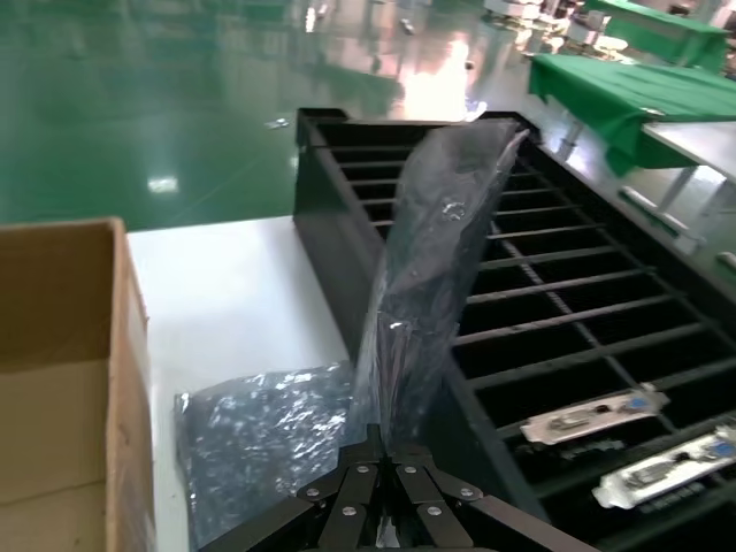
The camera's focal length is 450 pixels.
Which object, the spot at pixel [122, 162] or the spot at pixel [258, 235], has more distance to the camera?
The spot at pixel [122, 162]
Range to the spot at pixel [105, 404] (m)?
0.387 m
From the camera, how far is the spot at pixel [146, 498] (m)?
0.281 m
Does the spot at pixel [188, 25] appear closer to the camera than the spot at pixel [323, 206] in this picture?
No
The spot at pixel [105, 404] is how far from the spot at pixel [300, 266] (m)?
0.260 m
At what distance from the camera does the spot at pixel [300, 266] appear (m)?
0.566 m
